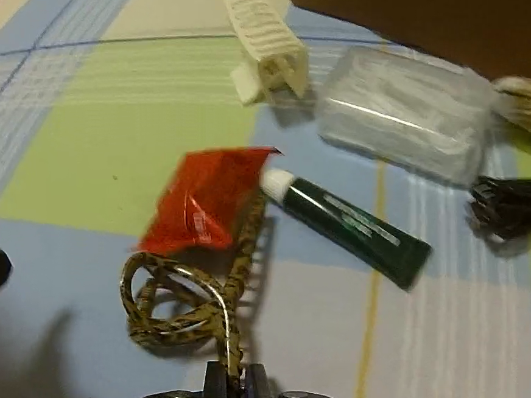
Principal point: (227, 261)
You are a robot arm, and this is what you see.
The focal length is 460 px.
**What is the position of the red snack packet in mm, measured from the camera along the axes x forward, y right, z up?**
(197, -12, 29)

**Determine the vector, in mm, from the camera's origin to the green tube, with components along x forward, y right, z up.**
(187, 67, 7)

